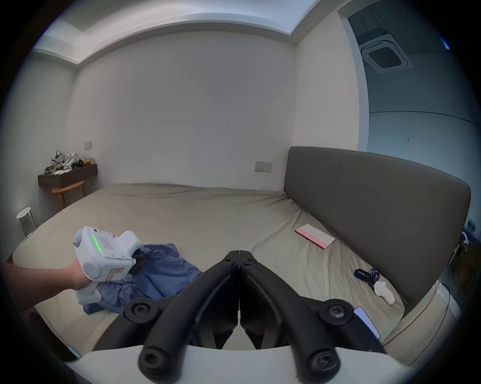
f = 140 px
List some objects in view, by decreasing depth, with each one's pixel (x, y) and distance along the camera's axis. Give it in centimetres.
- white wall socket: [260, 166], 142.6 cm
- pink and white box: [321, 239], 67.5 cm

